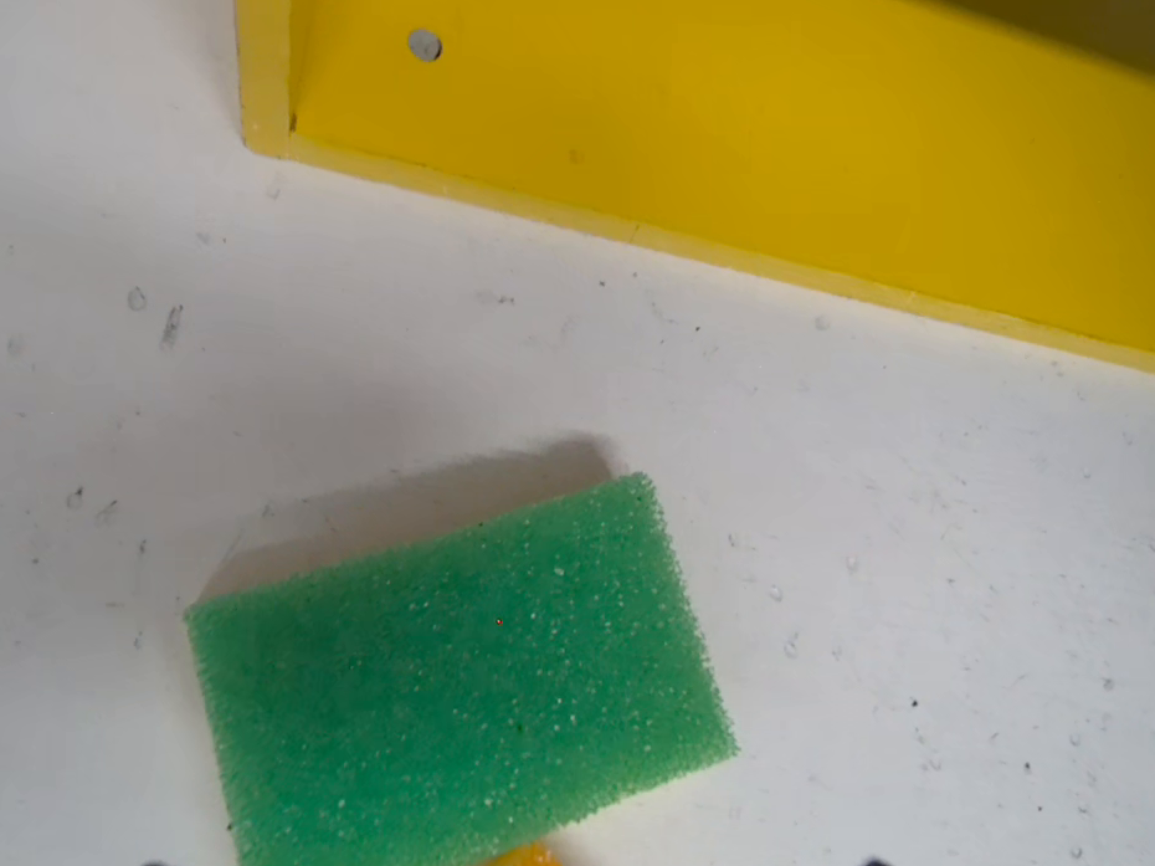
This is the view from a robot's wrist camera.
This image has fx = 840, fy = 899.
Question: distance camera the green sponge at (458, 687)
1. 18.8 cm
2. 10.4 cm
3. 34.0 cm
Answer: 1

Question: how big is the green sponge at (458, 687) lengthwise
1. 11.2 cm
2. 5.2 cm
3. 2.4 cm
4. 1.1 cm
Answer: 1

